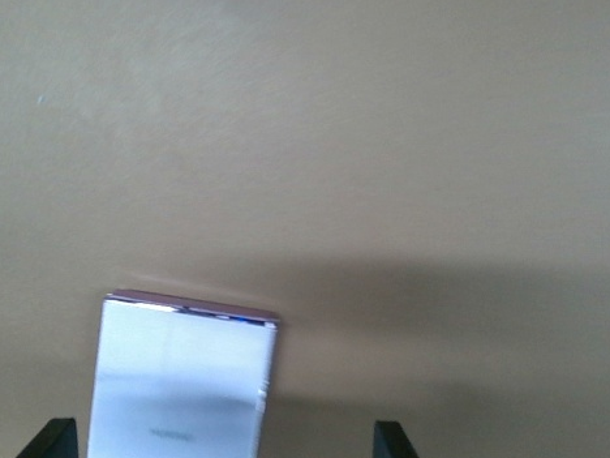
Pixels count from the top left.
(1) Point to a phone.
Solution: (x=183, y=405)
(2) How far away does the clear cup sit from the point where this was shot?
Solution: can't see any clear cup
(3) Camera-to-point at (x=472, y=25) range?
Solution: 21.7 cm
